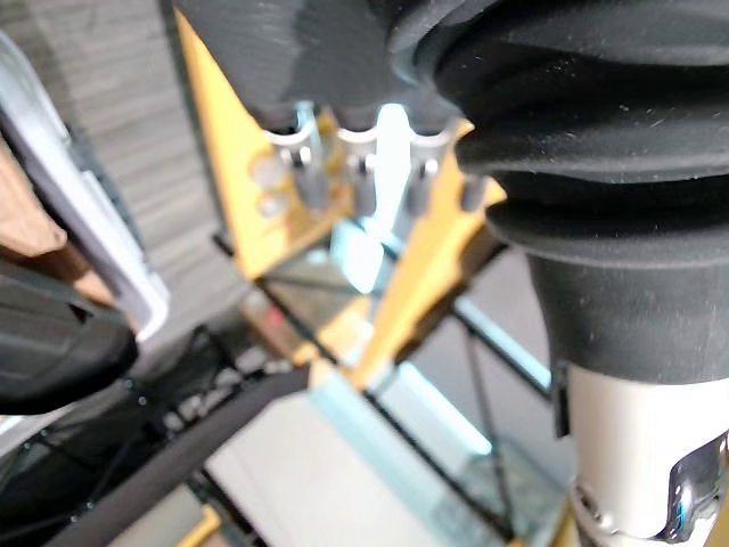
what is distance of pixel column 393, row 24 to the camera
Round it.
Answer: Pixel column 393, row 24 sits about 6 centimetres away.
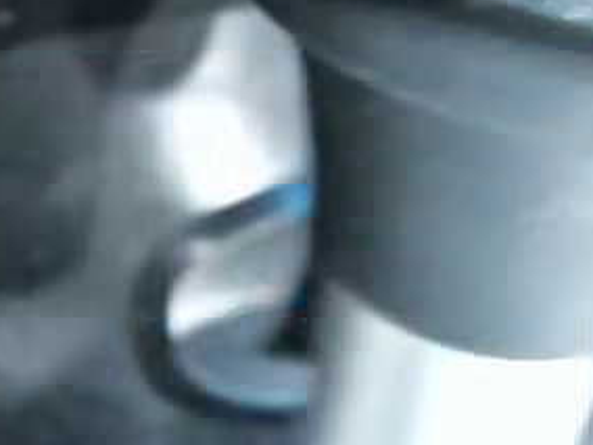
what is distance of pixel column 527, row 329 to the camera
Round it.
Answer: Pixel column 527, row 329 sits about 9 centimetres away.
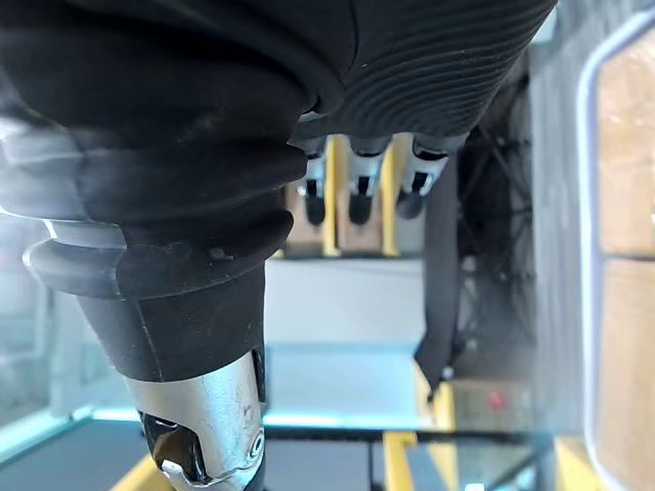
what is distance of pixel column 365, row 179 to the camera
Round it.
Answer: Pixel column 365, row 179 sits about 15 centimetres away.
